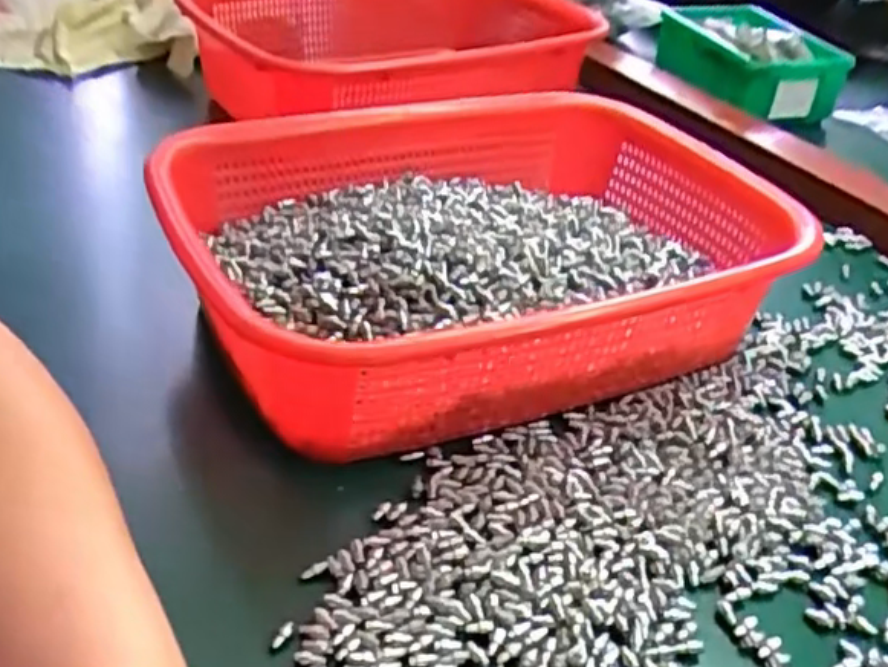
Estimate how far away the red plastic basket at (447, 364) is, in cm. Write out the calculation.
Edges: (195, 292), (822, 228)
Physical span ≈ 31.0 cm
Apparent span = sqrt((822 - 195)^2 + (292 - 228)^2) = 630 px
Focal length ≈ 900 px
Depth = focal length * physical span / apparent span = 900 * 31.0 / 630 = 44.3 cm
